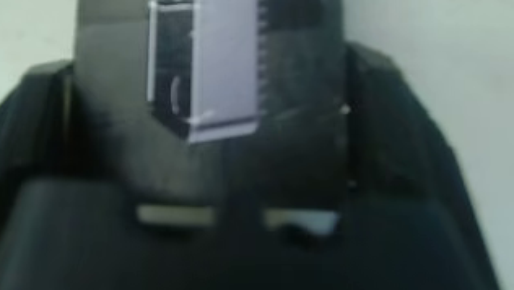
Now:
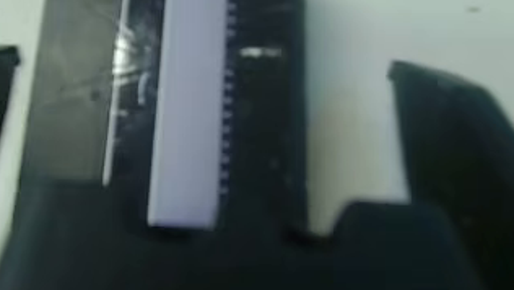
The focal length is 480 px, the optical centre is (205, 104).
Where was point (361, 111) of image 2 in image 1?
out of view
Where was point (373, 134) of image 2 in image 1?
out of view
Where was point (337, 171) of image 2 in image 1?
out of view
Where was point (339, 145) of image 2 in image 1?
out of view
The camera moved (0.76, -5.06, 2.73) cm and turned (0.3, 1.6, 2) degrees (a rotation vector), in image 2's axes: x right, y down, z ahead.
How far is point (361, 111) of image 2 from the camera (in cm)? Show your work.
In image 1: out of view, so can't triangulate
Estimated depth ≈ 13.1 cm
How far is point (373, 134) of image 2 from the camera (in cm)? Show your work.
In image 1: out of view, so can't triangulate
Estimated depth ≈ 12.8 cm
